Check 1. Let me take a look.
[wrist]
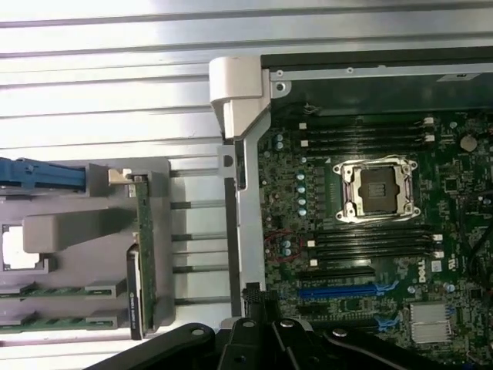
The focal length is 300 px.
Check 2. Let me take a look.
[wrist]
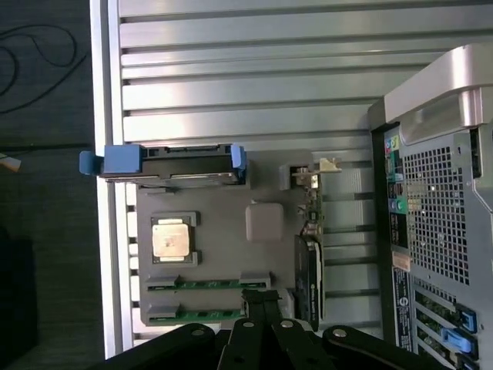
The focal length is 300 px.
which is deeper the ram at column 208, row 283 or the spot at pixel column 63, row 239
the spot at pixel column 63, row 239
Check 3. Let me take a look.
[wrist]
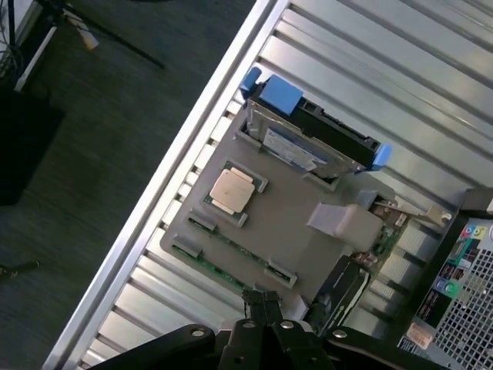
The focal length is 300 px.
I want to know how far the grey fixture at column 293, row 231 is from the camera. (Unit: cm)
36.6 centimetres
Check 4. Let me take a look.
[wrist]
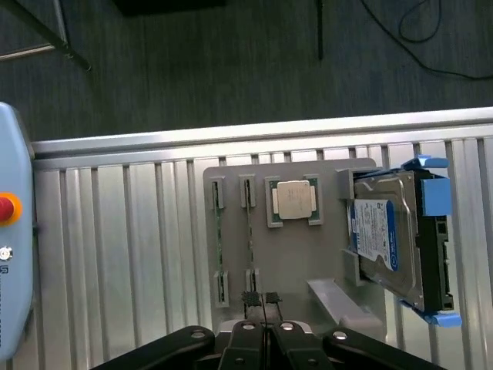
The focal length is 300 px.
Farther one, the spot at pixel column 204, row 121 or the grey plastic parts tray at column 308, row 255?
the spot at pixel column 204, row 121
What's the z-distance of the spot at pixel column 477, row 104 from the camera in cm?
123.7 centimetres
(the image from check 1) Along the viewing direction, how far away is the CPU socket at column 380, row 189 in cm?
36.0 centimetres
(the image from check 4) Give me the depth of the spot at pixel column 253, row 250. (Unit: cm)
35.9 centimetres
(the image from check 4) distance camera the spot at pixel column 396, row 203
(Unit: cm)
23.8 centimetres
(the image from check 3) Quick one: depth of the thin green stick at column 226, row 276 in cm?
35.3 centimetres
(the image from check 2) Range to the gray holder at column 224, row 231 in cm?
36.8 centimetres
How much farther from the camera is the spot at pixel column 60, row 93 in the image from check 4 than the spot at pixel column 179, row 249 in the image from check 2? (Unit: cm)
85.7 centimetres
